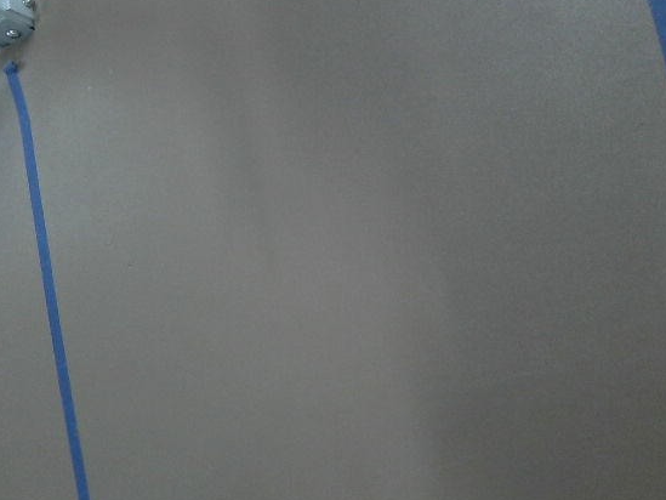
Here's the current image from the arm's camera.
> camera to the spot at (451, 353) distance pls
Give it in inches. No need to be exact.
11 inches
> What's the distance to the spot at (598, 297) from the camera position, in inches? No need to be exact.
10 inches
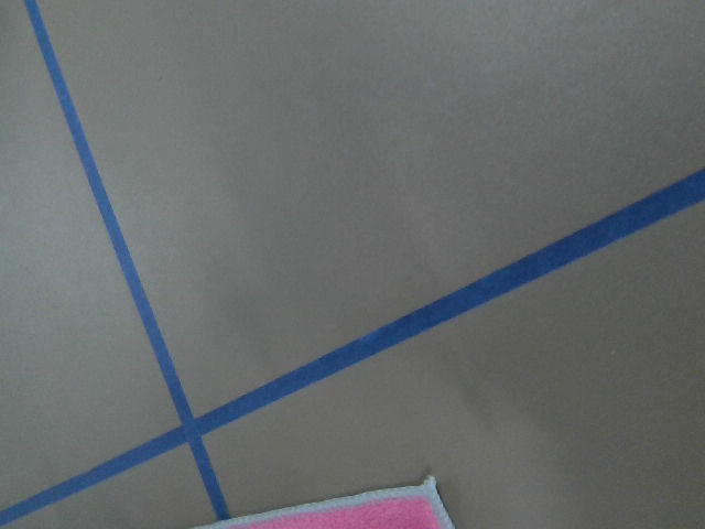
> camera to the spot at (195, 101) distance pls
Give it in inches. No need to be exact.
11 inches
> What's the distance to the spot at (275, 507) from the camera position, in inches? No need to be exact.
10 inches
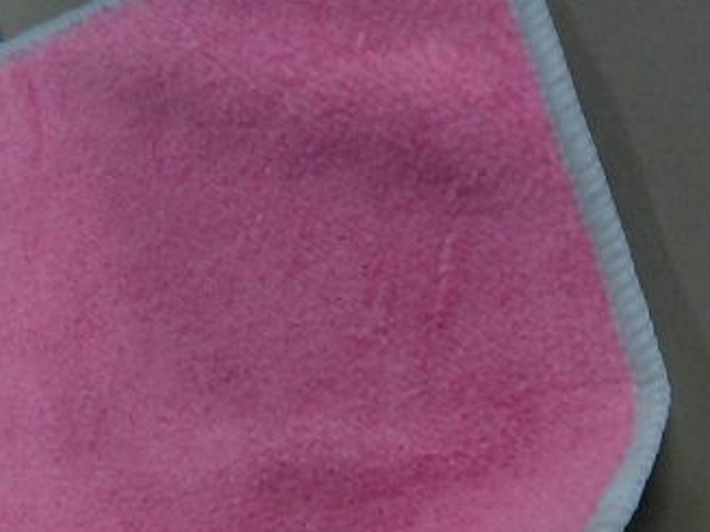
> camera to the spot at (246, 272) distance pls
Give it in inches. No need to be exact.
9 inches
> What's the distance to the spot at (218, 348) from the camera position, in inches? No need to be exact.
9 inches
